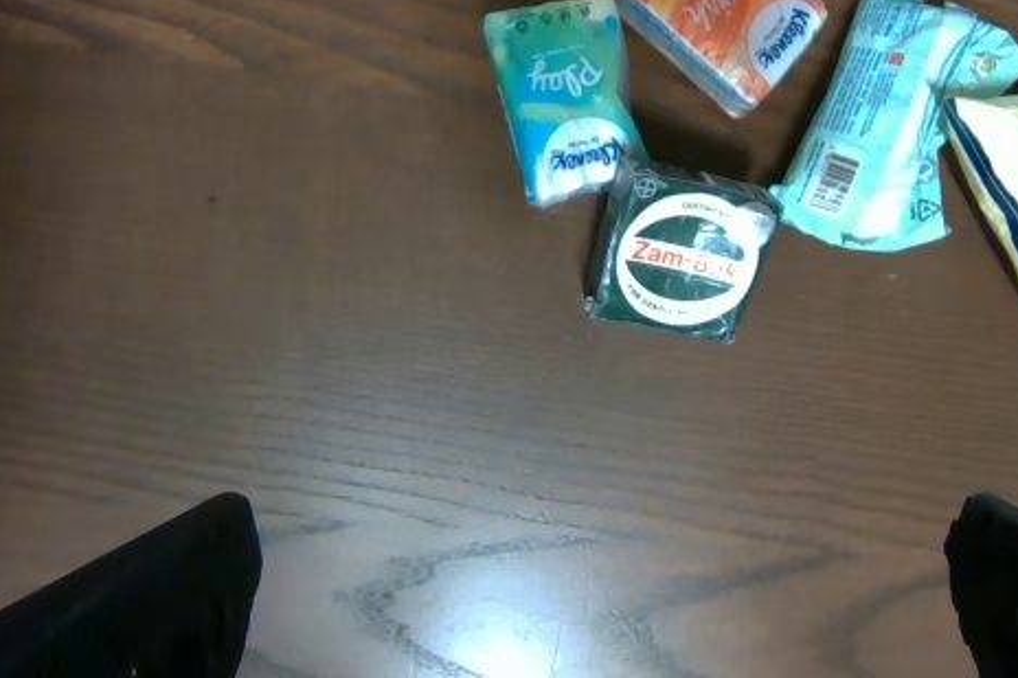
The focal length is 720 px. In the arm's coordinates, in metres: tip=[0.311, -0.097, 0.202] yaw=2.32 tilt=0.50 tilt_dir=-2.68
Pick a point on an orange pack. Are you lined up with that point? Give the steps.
Orange pack: at (709, 1)
Where the gripper would land: (521, 372)
Offset right in the picture ~ 0.072 m
Offset up in the picture ~ 0.150 m
Picture right, in the arm's axes = (cos(yaw), sin(yaw)) = (cos(2.32), sin(2.32)) = (-0.681, 0.732)
Picture up, in the arm's axes = (-sin(yaw), cos(yaw)) = (-0.732, -0.681)
Move = offset right * picture right + offset up * picture up = 0.072 * (-0.681, 0.732) + 0.150 * (-0.732, -0.681) = (-0.159, -0.049) m
New position = tip + move = (0.311, -0.097) + (-0.159, -0.049) = (0.152, -0.146) m
Length of the move = sqrt((-0.159)**2 + (-0.049)**2) = 0.166 m
Lined up (within 0.02 m)? 0.166 >= 0.02, so no
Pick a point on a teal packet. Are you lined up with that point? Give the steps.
Teal packet: at (929, 53)
Where the gripper would land: (521, 372)
Offset right in the picture ~ 0.164 m
Offset up in the picture ~ 0.135 m
Picture right, in the arm's axes = (cos(yaw), sin(yaw)) = (cos(2.32), sin(2.32)) = (-0.681, 0.732)
Picture up, in the arm's axes = (-sin(yaw), cos(yaw)) = (-0.732, -0.681)
Move = offset right * picture right + offset up * picture up = 0.164 * (-0.681, 0.732) + 0.135 * (-0.732, -0.681) = (-0.211, 0.028) m
New position = tip + move = (0.311, -0.097) + (-0.211, 0.028) = (0.100, -0.069) m
Length of the move = sqrt((-0.211)**2 + 0.028**2) = 0.213 m
Lined up (within 0.02 m)? 0.213 >= 0.02, so no
